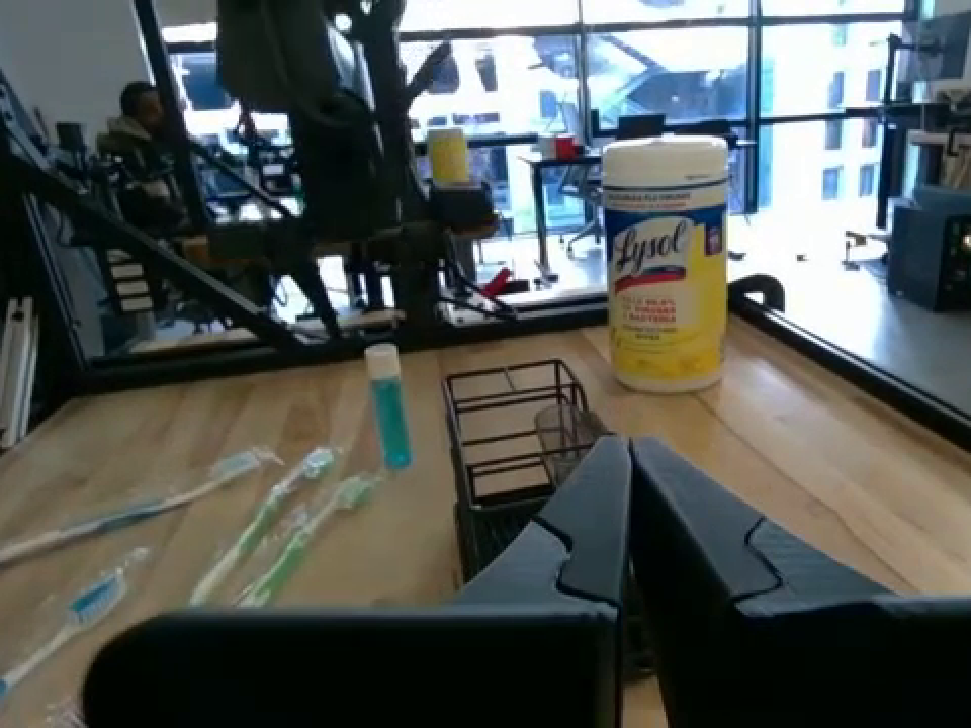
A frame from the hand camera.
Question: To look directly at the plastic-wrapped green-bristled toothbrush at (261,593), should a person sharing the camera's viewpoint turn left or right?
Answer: Left

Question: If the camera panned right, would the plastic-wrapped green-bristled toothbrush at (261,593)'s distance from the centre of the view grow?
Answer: Yes

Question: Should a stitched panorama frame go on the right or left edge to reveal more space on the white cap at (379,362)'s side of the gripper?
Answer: Left

